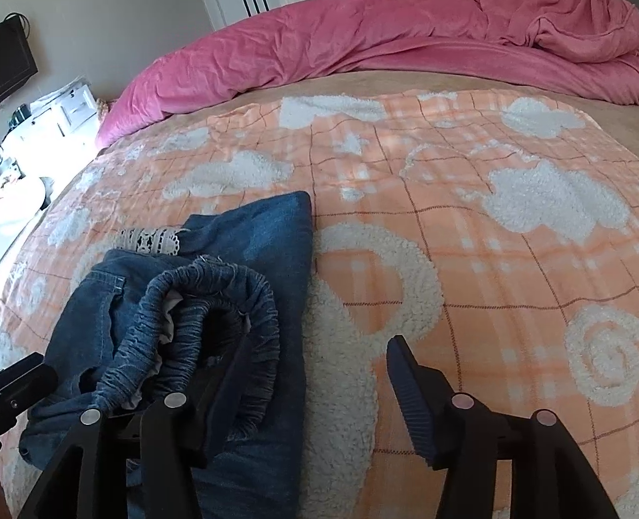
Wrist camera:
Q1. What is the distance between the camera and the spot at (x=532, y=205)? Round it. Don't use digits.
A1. Seven inches

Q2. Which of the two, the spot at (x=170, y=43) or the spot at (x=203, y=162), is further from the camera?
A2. The spot at (x=170, y=43)

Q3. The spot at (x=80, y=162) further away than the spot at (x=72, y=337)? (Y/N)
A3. Y

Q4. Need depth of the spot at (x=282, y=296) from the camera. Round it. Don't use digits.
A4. Six inches

